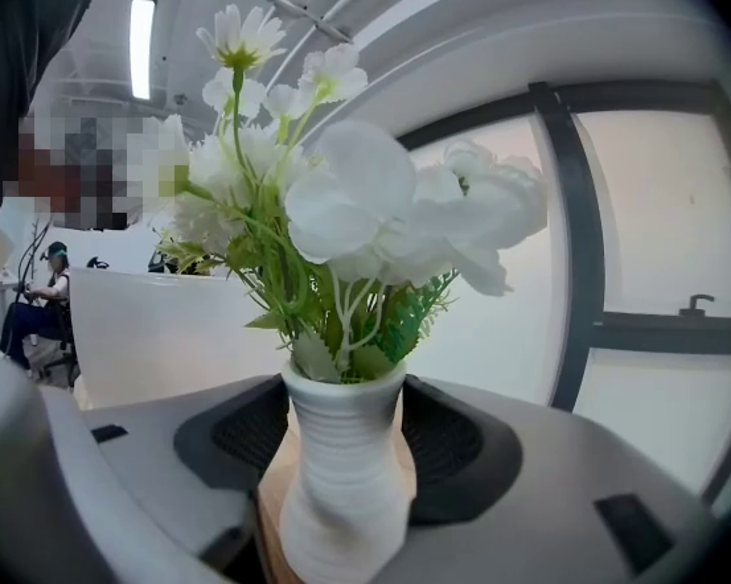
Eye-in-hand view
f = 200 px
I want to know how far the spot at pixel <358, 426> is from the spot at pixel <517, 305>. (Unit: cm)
Around 76.8 cm, point to point.
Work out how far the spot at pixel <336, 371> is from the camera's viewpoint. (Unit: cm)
8.5 cm or so.
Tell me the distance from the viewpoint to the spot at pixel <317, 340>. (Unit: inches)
Roughly 3.3 in.
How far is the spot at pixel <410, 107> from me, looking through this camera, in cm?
I'd say 67.8 cm.
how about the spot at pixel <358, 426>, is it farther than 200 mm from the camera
no
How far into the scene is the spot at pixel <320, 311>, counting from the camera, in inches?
Roughly 3.2 in from the viewpoint.
